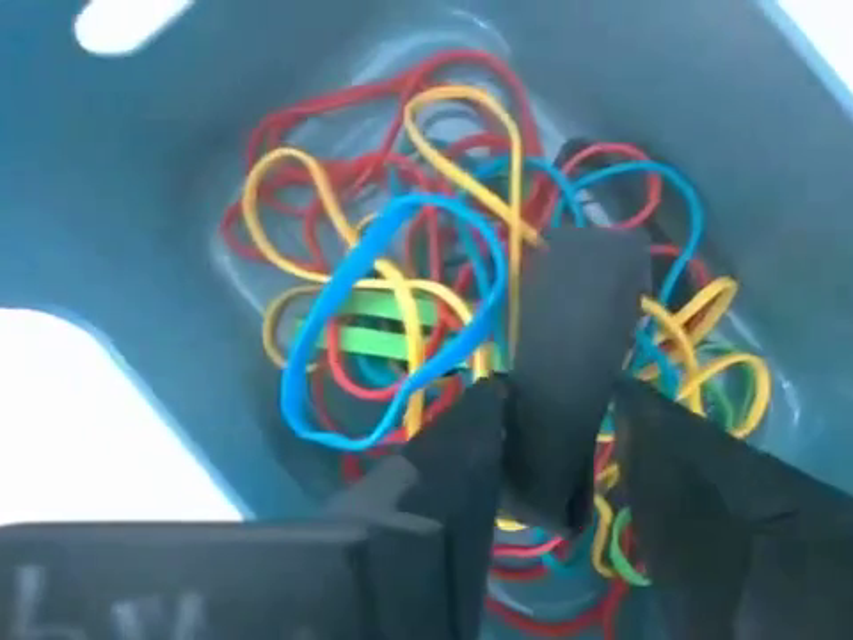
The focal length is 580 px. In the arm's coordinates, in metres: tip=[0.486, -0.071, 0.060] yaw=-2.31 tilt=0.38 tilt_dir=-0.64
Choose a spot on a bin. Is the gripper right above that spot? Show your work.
Bin: pixel (86, 169)
Going straight down, the gripper lands at: (548, 419)
Gap right in the image ~ -0.100 m
Gap up in the image ~ 0.052 m
Image right, in the arm's axes = (cos(yaw), sin(yaw)) = (cos(-2.31), sin(-2.31)) = (-0.674, -0.739)
Image up, in the arm's axes = (-sin(yaw), cos(yaw)) = (0.739, -0.674)
Move = gap right * image right + gap up * image up = -0.100 * (-0.674, -0.739) + 0.052 * (0.739, -0.674) = (0.106, 0.039) m
Goal = tip + move = (0.486, -0.071) + (0.106, 0.039) = (0.592, -0.032) m
Distance to move = sqrt(0.106**2 + 0.039**2) = 0.113 m
Lined up (within 0.02 m)? 0.113 >= 0.02, so no
